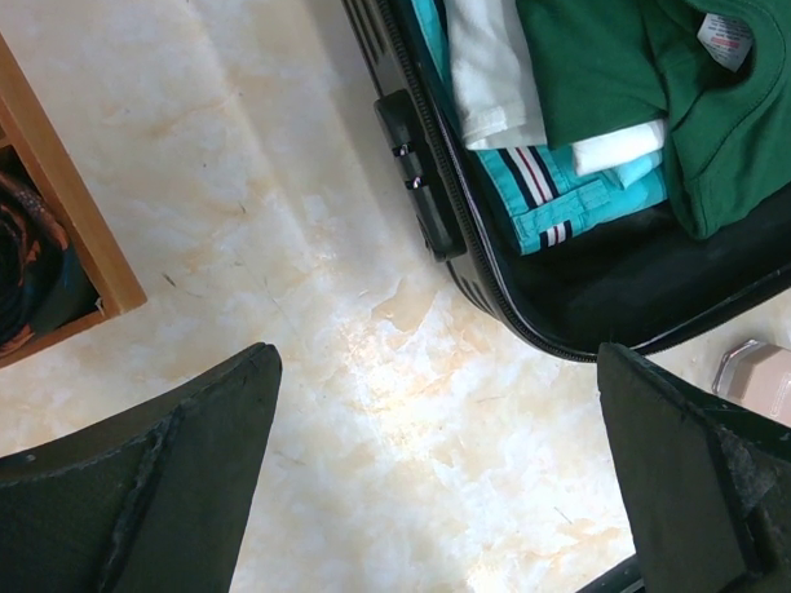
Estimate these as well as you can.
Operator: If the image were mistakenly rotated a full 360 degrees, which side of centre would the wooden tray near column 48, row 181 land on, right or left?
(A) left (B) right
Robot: (A) left
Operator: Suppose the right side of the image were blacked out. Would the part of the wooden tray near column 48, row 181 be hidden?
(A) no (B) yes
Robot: (A) no
